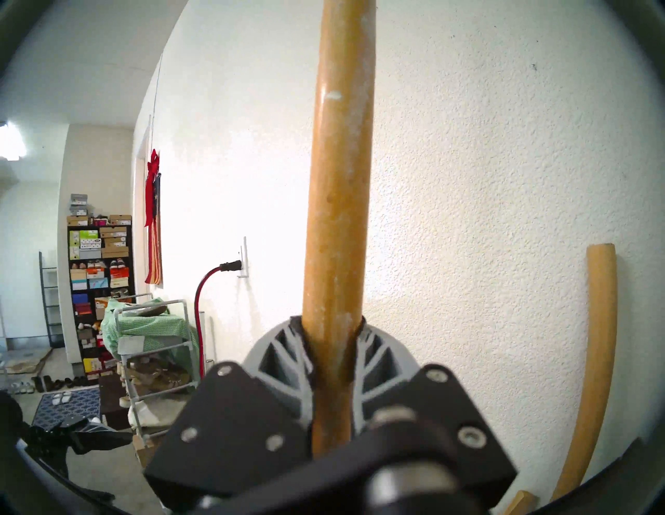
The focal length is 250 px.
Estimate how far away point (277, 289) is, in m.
0.60
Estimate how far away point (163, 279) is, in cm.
150.2
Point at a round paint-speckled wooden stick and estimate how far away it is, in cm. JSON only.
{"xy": [347, 49], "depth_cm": 8.5}
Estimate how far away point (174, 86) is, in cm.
131.7
